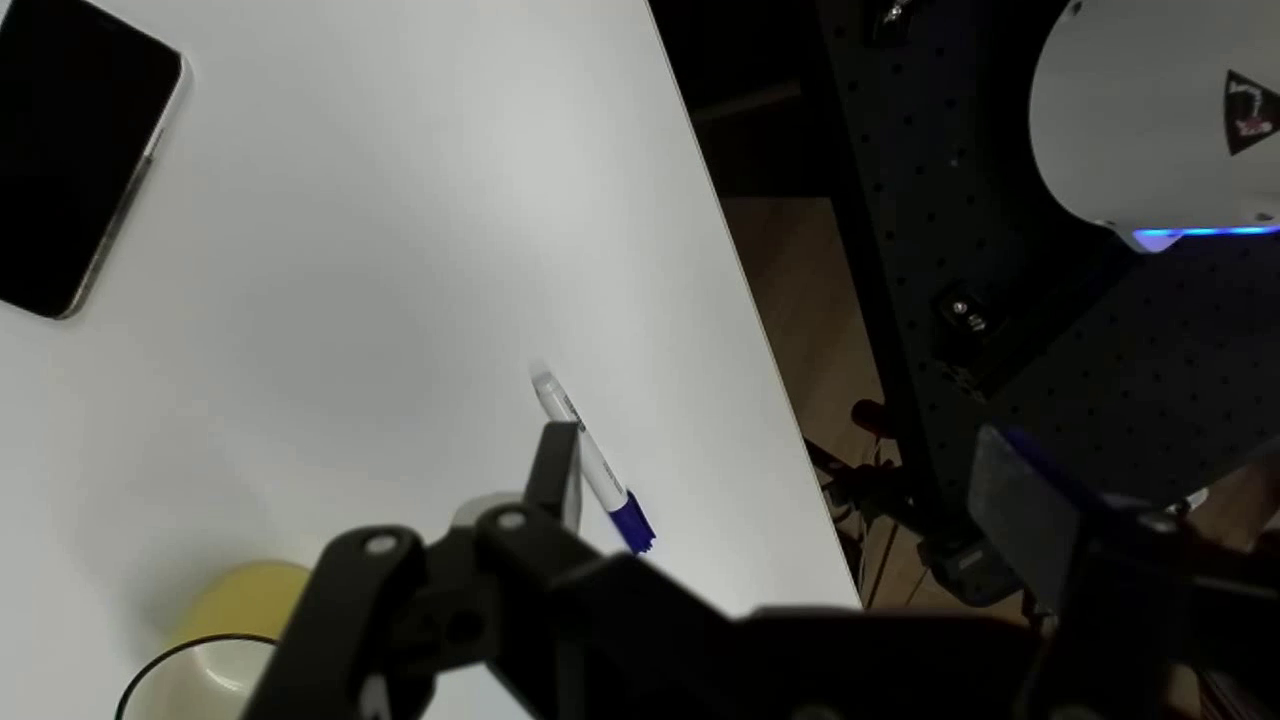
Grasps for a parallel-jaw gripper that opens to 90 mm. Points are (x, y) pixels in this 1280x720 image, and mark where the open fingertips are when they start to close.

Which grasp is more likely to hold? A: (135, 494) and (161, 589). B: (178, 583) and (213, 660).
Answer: B

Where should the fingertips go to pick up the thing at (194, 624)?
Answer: [[200, 572], [240, 650]]

